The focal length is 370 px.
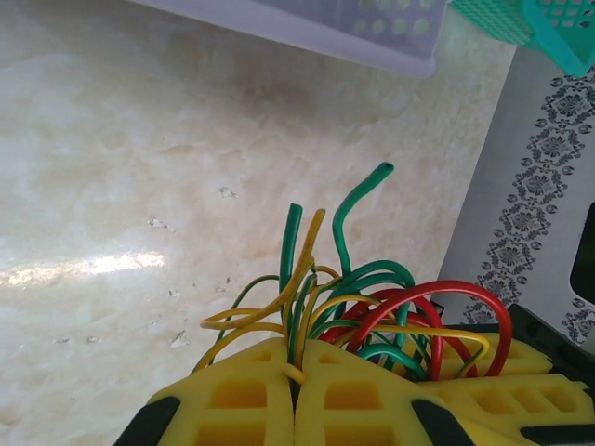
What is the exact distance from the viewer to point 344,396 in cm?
7.2

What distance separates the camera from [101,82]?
0.178 m

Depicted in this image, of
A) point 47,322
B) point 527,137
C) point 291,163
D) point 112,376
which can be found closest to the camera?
point 47,322

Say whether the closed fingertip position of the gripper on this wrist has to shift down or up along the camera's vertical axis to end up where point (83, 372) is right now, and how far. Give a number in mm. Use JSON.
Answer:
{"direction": "down", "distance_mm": 56}

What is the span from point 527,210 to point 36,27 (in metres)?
0.636

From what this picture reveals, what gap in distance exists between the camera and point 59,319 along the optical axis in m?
0.203

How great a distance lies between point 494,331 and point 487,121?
0.463m

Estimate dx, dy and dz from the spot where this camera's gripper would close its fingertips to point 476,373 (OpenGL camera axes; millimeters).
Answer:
(61, -14, -26)

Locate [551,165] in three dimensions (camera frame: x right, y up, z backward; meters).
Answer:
(0.391, 0.090, -0.542)

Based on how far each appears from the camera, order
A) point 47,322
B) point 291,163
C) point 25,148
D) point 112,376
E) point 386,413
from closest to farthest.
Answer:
point 386,413
point 25,148
point 47,322
point 112,376
point 291,163

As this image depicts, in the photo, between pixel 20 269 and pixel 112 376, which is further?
pixel 112 376

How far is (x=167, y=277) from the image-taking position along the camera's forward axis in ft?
0.797

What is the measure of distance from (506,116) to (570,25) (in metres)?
0.203

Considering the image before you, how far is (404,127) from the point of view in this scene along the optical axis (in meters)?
0.374

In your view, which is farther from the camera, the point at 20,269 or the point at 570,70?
the point at 570,70

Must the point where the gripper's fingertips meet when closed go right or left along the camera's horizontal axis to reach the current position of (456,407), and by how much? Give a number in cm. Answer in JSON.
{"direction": "right", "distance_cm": 4.6}

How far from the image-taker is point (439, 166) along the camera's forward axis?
46.0 cm

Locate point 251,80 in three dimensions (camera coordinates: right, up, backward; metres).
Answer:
(-0.026, 0.094, -0.234)

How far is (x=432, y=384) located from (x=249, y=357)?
63 mm

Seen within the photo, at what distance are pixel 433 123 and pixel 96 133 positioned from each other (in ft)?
1.159

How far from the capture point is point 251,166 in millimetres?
258

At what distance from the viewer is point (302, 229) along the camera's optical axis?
0.320m

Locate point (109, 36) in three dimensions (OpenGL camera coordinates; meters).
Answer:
(-0.087, 0.091, -0.173)

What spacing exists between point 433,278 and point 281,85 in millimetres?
446

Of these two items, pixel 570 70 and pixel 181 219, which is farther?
pixel 570 70

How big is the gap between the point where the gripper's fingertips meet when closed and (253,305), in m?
0.222

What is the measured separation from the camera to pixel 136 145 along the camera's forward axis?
19.9 cm
